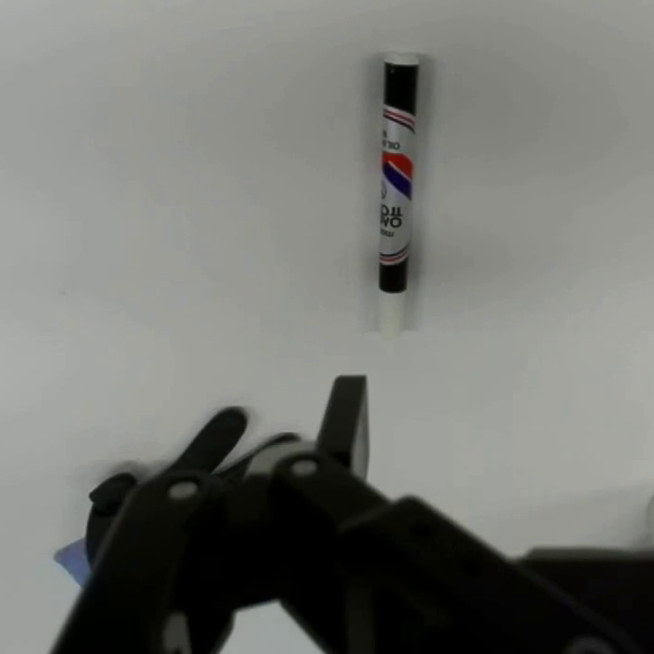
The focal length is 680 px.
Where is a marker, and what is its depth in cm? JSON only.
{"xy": [400, 64], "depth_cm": 31.1}
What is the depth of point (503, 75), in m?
0.327
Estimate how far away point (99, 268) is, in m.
0.370
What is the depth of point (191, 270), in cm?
37.1
